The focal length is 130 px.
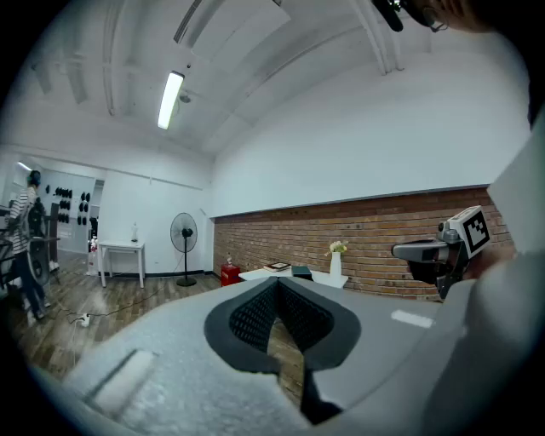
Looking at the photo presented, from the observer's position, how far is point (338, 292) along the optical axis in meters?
0.069

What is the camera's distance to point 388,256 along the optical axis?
81.4cm

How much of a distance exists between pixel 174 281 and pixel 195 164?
110.37 inches

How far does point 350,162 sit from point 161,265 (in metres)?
3.701

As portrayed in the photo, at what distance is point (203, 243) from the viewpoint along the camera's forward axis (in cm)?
293.6

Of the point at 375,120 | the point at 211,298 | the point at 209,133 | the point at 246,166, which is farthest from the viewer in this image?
the point at 209,133

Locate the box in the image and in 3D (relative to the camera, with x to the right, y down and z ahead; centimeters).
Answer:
(301, 271), at (22.5, 48.4, 103.8)

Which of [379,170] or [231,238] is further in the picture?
[231,238]

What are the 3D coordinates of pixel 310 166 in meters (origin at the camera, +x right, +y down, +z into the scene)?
(0.368, -0.499, 1.255)

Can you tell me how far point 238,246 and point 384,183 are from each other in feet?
7.323

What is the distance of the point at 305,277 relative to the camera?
0.952 m

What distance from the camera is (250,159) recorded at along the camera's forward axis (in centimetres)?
202.1

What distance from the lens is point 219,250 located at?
2.766m

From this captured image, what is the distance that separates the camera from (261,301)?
7.5cm

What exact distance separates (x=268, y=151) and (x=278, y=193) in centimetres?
70.7

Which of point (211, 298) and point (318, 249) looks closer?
point (211, 298)

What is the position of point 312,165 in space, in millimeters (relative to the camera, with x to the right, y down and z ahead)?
(382, -504, 1240)

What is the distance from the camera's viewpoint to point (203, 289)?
2089 millimetres
